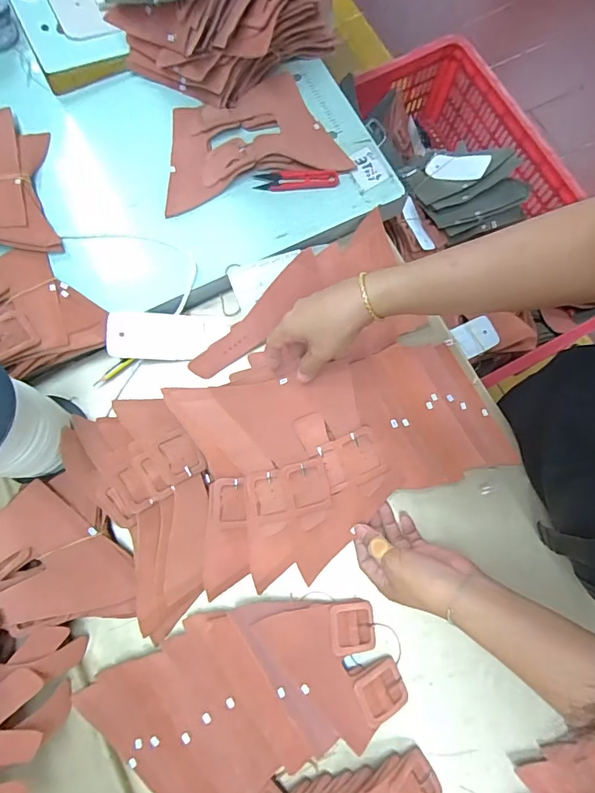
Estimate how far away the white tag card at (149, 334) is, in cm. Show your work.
Endpoints: (105, 335), (203, 341)
True span ≈ 11.2 cm
Span in pixels = √((203 − 105)² + (341 − 335)²) = 98 px
Focal length ≈ 460 px
Depth = focal length × true span / span in pixels = 460 × 11.2 / 98 = 52.6 cm
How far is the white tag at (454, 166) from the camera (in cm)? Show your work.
Endpoints: (424, 168), (488, 167)
True span ≈ 10.9 cm
Span in pixels = √((488 − 424)² + (168 − 167)²) = 64 px
Depth = focal length × true span / span in pixels = 460 × 10.9 / 64 = 78.3 cm
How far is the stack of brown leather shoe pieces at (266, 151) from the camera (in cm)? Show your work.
Endpoints: (165, 213), (354, 164)
True span ≈ 24.1 cm
Span in pixels = √((354 − 165)² + (213 − 164)²) = 195 px
Depth = focal length × true span / span in pixels = 460 × 24.1 / 195 = 56.9 cm
